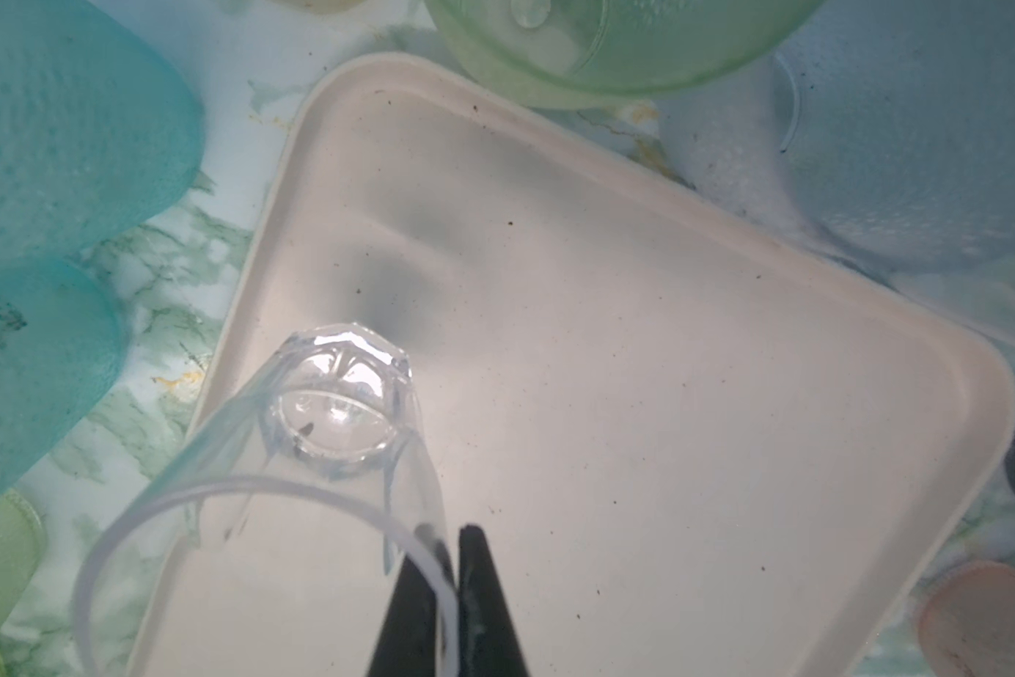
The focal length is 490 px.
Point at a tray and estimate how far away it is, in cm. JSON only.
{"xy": [718, 438], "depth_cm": 18.8}
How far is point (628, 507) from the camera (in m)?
0.194
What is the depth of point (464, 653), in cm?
6.5
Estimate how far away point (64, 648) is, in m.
0.220
